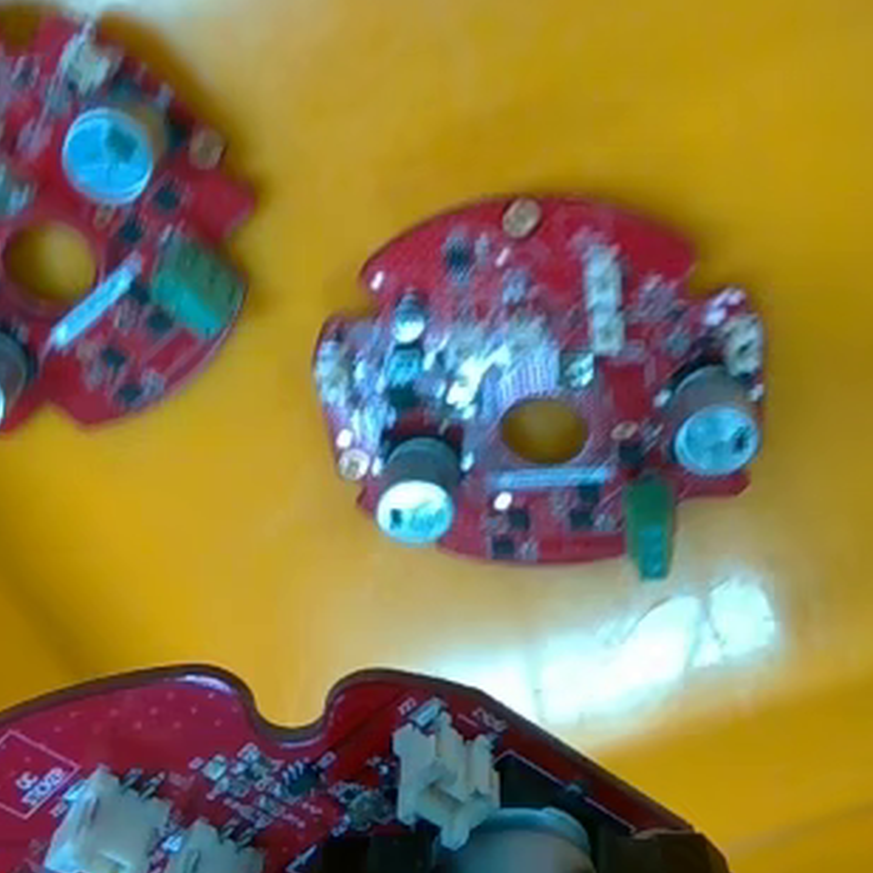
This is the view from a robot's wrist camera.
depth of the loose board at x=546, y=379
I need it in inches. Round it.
9
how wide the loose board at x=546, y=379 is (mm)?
90
